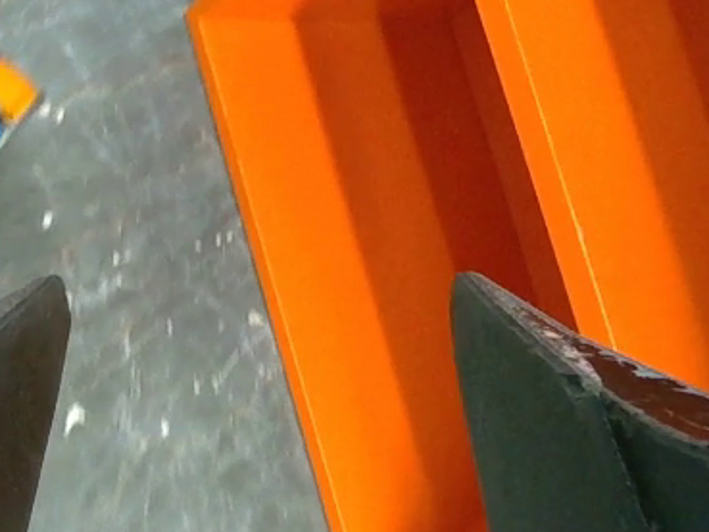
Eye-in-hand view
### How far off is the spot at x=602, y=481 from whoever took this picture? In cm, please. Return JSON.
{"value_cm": 9}

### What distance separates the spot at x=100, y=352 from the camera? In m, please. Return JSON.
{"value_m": 0.34}

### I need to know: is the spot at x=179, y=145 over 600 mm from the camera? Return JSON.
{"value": false}

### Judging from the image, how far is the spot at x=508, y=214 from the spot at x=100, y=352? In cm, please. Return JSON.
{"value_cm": 32}

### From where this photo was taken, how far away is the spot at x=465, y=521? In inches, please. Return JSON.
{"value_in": 18}

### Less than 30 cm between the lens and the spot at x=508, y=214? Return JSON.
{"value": false}

